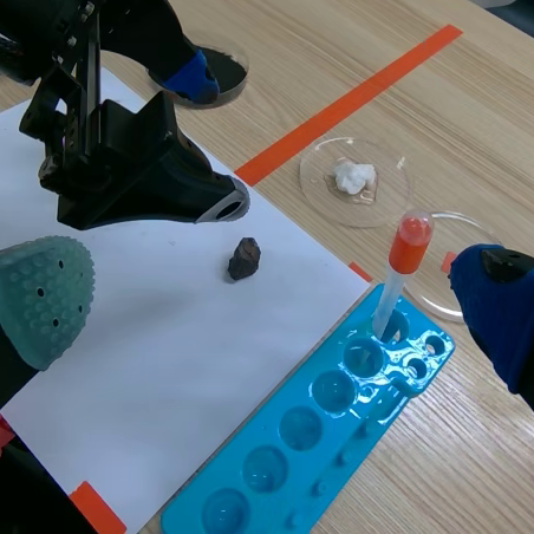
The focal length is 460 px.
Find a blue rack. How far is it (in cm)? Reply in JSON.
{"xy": [290, 460], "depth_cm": 25.1}
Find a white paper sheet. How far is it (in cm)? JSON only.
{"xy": [180, 351], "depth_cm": 28.6}
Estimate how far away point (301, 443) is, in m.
0.26
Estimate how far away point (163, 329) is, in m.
0.29
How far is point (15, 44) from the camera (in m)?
0.17
